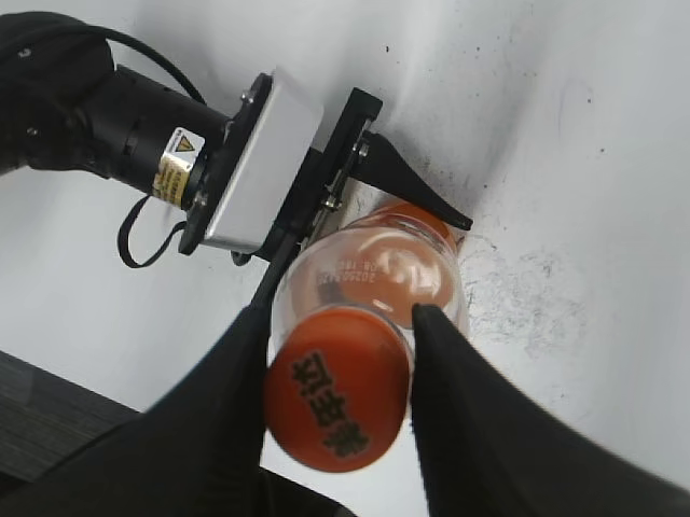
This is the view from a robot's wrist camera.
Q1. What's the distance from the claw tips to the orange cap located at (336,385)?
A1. About 1.9 centimetres straight-line.

